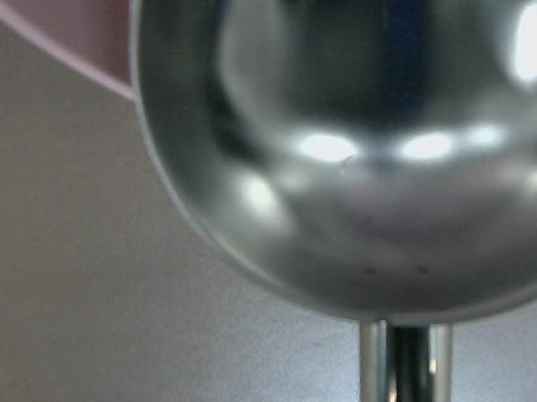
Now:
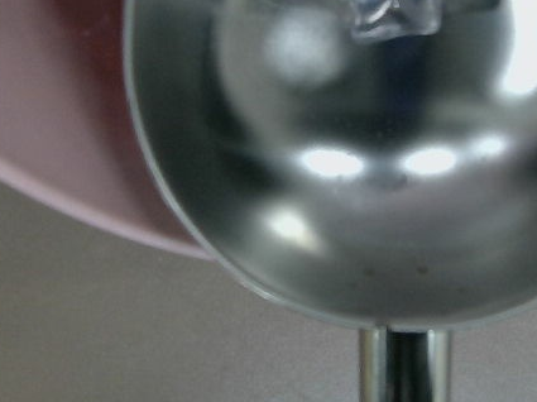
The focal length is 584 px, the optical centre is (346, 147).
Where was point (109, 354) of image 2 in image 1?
[138, 221]
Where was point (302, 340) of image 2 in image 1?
hidden
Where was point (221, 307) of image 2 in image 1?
hidden
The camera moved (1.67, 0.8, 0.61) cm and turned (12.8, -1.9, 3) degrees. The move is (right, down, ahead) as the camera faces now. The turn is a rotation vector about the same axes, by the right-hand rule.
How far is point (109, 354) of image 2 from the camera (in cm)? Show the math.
In image 1: (138, 221)
Lens distortion: small
Without the rotation = (138, 221) rotated by (-12.8, 1.9, -3) degrees = (156, 369)
Disparity in x = 156 - 109 = 47 px
Pixels from centre = 156 - 346 = -190 px
Depth = (focal length * move right - pixels from centre * move ahead) / disparity = (584 * 1.67 - (-190) * 0.61) / 47 = (975.28 - (-115.9)) / 47 = 1091.18 / 47 = 23.2 cm
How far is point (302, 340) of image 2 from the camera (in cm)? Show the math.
In image 1: hidden, so can't triangulate
Depth ~ 23.8 cm
